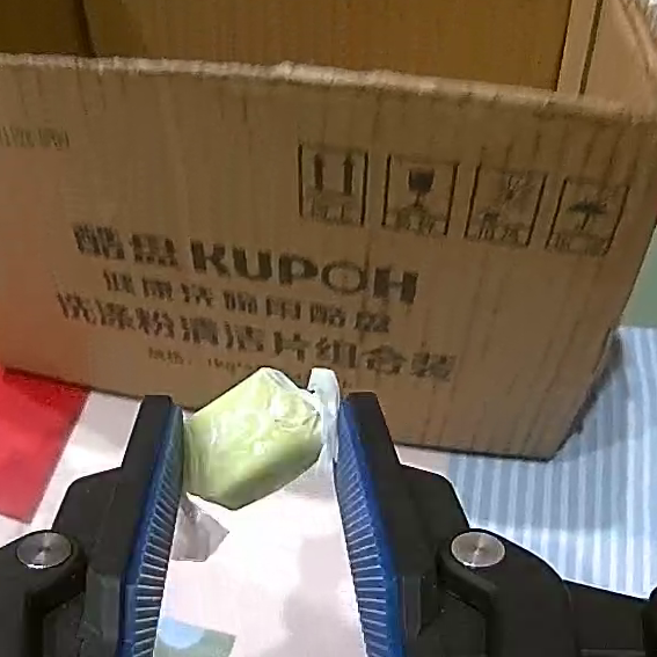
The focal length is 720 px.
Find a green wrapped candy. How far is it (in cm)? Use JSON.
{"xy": [254, 447], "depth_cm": 11.9}
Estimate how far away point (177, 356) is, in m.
0.24
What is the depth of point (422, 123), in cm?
15.7
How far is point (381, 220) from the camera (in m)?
0.18
